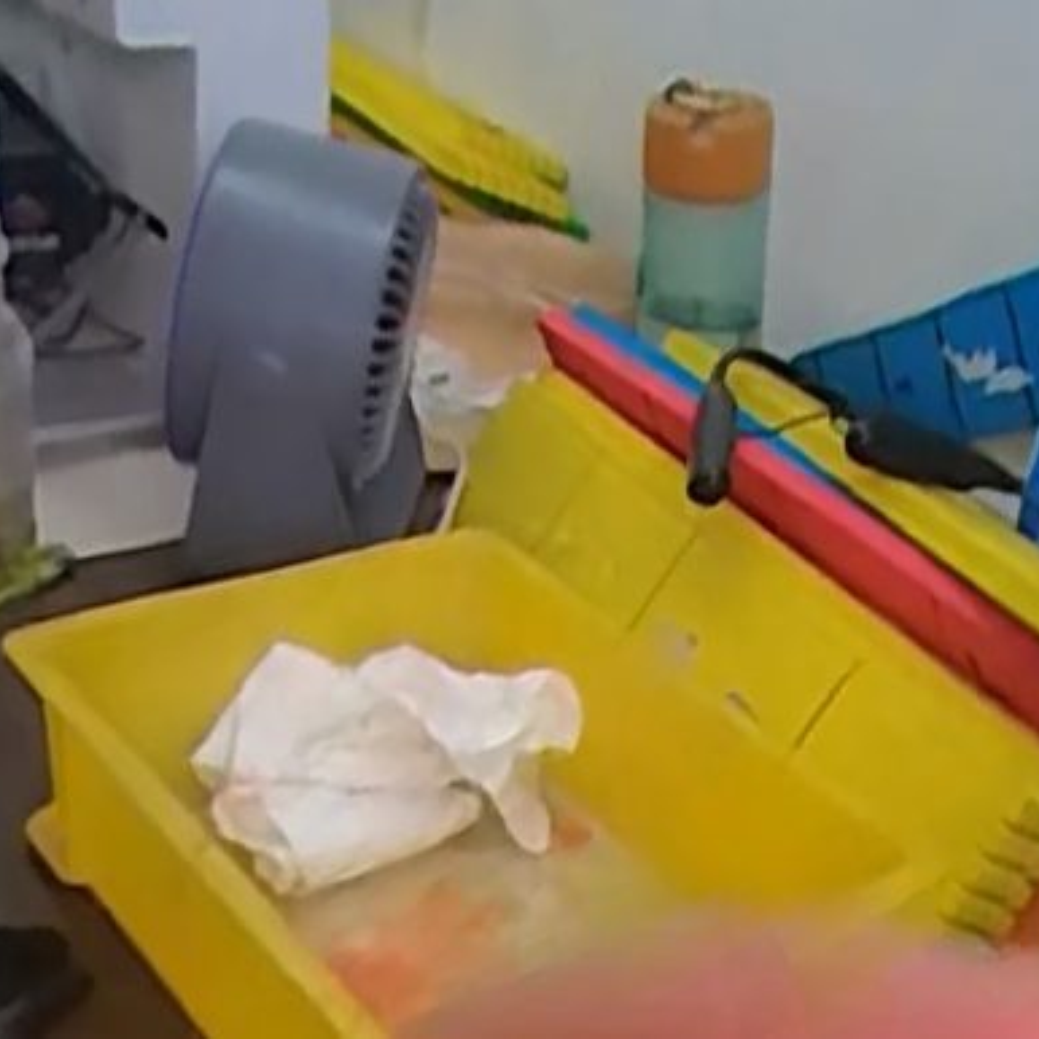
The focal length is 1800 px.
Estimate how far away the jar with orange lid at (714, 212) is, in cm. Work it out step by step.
Opposite edges: (711, 83), (698, 334)
Real size ≈ 11.5 cm
Size in pixels = √((711 - 698)² + (334 - 83)²) = 251 px
Depth = focal length · real size / size in pixels = 1800 · 11.5 / 251 = 82.5 cm
